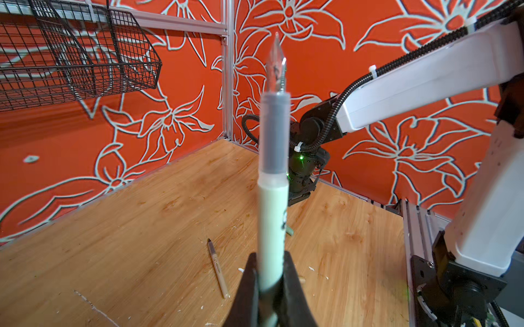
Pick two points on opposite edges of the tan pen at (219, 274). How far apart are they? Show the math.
Actual size ≈ 11.9 cm
Edge pixels: (208, 238), (226, 298)
Apparent size = √((226 - 208)² + (298 - 238)²) = 63 px
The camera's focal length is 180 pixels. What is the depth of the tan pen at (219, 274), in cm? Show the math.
Distance = focal length · actual size / apparent size = 180 · 11.9 / 63 = 34.0 cm
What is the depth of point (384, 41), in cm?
47.8
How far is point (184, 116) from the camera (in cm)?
66.2
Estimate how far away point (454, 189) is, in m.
0.525
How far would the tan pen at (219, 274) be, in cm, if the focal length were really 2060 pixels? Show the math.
Distance = focal length · actual size / apparent size = 2060 · 11.9 / 63 = 389.1 cm
